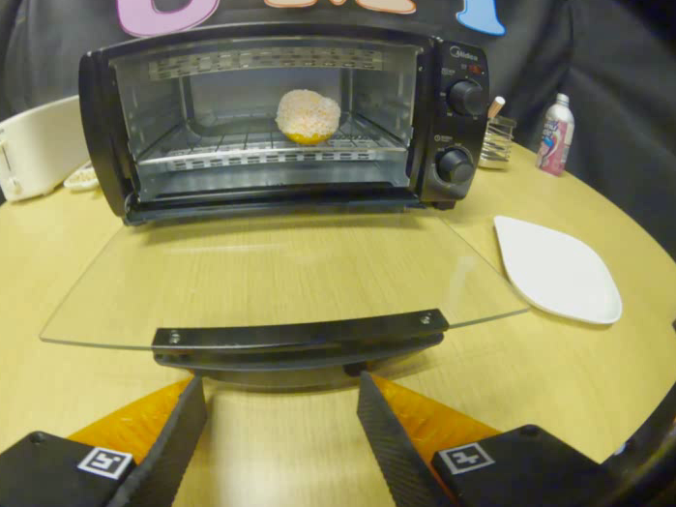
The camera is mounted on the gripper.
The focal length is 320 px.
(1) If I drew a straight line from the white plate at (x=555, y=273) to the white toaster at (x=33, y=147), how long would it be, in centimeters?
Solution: 69.0
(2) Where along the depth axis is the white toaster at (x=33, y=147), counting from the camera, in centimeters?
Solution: 28.4
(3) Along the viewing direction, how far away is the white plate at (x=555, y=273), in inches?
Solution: 9.6
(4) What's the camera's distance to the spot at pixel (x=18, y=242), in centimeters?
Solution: 23.5
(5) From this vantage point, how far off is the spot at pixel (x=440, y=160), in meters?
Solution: 0.273
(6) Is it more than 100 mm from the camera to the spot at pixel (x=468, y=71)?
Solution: Yes.
